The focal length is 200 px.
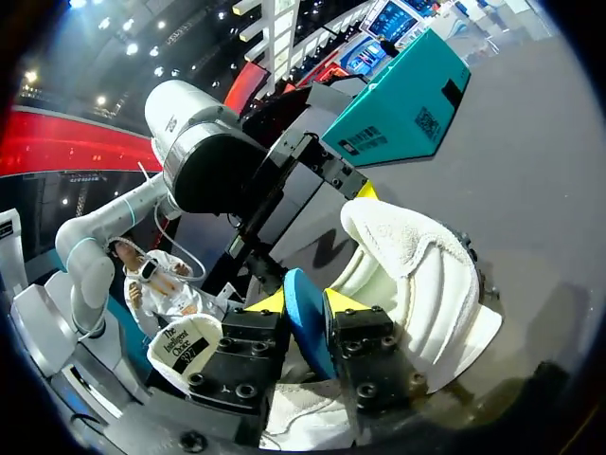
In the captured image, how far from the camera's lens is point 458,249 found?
72 millimetres

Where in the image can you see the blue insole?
(301,324)

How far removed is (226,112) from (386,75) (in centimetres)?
23.3

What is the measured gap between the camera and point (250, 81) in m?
5.34

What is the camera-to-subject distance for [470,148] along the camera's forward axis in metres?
0.19

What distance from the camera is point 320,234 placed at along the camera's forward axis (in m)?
0.50

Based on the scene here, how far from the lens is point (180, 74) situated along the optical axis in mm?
3646

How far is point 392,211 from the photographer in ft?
0.28

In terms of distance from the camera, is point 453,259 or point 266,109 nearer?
point 453,259

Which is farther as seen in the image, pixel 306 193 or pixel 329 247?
pixel 306 193

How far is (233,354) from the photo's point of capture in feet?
0.20

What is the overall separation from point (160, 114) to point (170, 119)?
0.04m

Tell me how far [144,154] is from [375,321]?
266.52 inches

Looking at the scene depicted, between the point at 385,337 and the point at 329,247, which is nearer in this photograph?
the point at 385,337

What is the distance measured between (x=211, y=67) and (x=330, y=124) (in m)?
5.00

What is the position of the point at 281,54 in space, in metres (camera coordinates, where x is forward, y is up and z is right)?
(5.462, 5.937, -0.934)

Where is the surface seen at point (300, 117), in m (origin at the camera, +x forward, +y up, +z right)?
(2.364, 1.305, -0.088)

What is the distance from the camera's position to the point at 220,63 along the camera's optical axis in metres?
4.40
